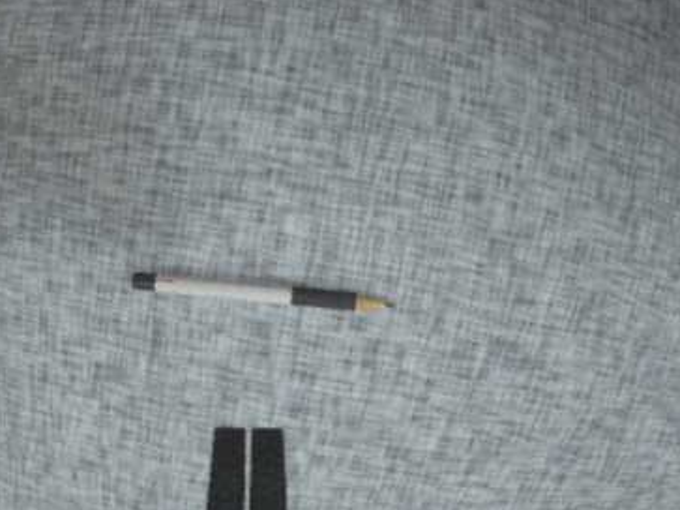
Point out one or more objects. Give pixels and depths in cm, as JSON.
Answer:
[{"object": "pen", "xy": [255, 291], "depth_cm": 19.2}]

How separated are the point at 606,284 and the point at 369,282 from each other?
0.364 feet

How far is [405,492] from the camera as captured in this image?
0.22 m

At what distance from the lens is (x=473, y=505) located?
22.2 centimetres

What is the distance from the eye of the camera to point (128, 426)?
205 millimetres

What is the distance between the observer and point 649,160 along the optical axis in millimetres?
203

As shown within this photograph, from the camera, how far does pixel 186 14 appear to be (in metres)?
0.18

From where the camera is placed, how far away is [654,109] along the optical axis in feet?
0.66

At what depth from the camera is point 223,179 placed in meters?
0.19

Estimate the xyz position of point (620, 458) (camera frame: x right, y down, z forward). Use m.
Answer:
(0.154, 0.101, 0.225)

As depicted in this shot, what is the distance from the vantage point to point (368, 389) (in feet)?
0.69

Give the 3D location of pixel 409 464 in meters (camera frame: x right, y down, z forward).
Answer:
(0.034, 0.094, 0.216)

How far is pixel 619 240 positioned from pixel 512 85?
84 mm
